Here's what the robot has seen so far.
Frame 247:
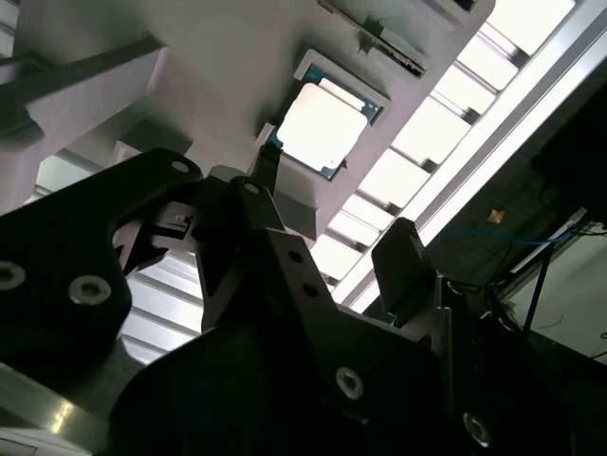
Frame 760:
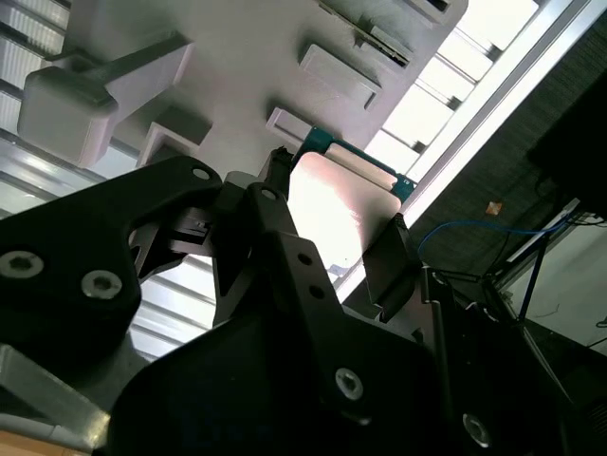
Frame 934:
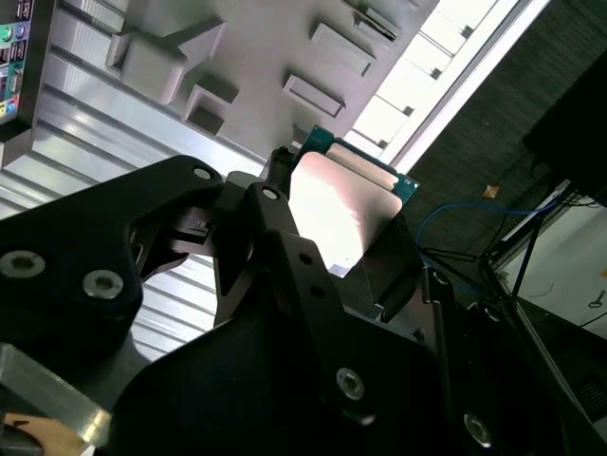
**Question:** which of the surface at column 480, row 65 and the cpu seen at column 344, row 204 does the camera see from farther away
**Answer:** The surface at column 480, row 65.

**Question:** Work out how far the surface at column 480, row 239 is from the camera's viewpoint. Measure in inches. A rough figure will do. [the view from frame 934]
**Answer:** 56 in.

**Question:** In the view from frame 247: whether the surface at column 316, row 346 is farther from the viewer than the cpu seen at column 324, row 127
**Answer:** No.

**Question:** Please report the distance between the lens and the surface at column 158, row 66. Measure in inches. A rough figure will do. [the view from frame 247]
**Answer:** Approximately 8 in.

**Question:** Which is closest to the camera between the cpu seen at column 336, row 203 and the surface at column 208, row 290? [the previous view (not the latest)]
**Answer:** The cpu seen at column 336, row 203, by the look of it.

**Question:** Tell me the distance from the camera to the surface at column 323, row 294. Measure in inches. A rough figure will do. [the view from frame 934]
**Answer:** Roughly 3 in from the viewpoint.

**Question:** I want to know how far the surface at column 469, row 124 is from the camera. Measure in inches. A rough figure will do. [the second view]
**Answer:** Maybe 11 in.

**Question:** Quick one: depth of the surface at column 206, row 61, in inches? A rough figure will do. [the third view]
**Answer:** Close to 13 in.

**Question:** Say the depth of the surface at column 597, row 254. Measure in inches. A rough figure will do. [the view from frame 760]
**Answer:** Its depth is about 46 in.

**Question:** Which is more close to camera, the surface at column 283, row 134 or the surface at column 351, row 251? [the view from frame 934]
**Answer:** The surface at column 351, row 251, by the look of it.

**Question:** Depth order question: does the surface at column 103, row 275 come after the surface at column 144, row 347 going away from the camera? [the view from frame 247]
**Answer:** No.

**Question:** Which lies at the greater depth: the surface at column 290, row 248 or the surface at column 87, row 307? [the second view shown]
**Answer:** the surface at column 290, row 248

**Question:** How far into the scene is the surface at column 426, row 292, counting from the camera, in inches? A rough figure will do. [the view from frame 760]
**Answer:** Its depth is about 4 in.

